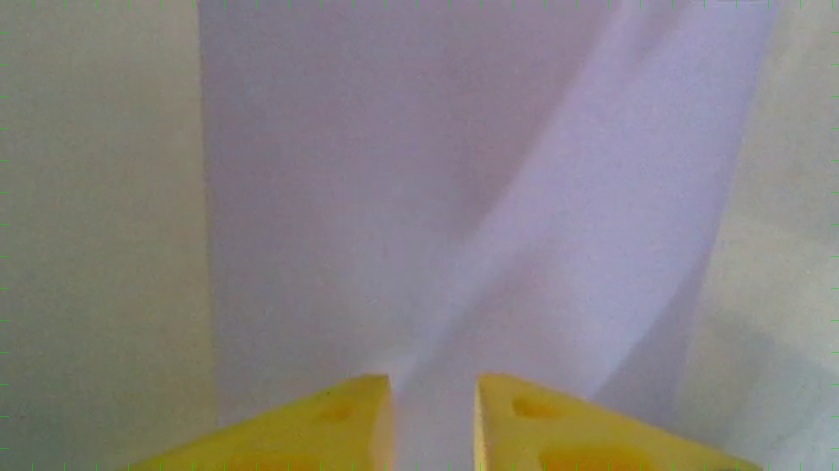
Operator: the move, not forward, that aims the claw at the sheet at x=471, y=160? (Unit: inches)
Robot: Move the gripper 0.2in right and 1.2in up.
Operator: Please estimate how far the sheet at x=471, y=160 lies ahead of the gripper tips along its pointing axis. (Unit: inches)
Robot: The sheet at x=471, y=160: 0.7in.
